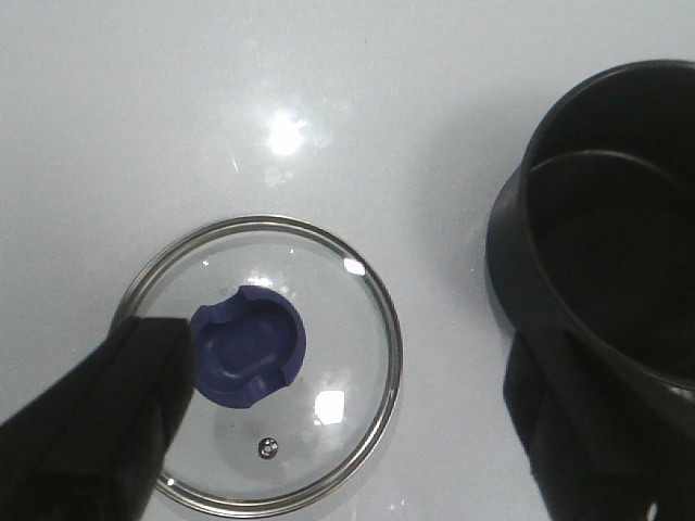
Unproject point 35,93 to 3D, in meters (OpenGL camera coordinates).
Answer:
(-0.217, 0.099, -0.372)

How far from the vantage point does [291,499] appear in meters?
0.293

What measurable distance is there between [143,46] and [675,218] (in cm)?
38.3

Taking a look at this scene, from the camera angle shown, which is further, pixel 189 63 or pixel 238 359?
pixel 189 63

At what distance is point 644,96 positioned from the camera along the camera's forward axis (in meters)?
0.299

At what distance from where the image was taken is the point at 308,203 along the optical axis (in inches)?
13.92

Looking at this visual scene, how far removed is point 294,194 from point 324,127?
0.177 ft

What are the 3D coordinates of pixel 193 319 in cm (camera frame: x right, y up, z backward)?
(-7.7, -4.1, -26.6)

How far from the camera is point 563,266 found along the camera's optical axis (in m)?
0.336

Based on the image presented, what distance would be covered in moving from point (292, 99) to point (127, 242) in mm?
147

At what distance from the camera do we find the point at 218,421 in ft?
1.015

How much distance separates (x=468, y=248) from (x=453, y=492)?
144 millimetres

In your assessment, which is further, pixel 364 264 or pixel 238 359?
pixel 364 264

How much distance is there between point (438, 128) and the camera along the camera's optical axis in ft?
1.222

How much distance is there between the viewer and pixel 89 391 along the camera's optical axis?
80 millimetres

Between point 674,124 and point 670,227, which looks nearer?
point 674,124

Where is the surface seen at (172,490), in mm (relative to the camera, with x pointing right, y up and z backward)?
(-95, -137, -291)

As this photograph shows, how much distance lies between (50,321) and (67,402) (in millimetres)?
286

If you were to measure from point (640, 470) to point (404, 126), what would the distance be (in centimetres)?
32.0

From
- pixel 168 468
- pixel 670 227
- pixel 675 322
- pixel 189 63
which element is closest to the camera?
pixel 168 468

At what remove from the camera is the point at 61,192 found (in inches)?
13.79

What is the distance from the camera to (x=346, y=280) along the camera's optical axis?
0.338m

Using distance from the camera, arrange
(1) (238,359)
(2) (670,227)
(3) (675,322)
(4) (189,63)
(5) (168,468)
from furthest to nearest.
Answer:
(4) (189,63) > (2) (670,227) > (3) (675,322) > (5) (168,468) > (1) (238,359)
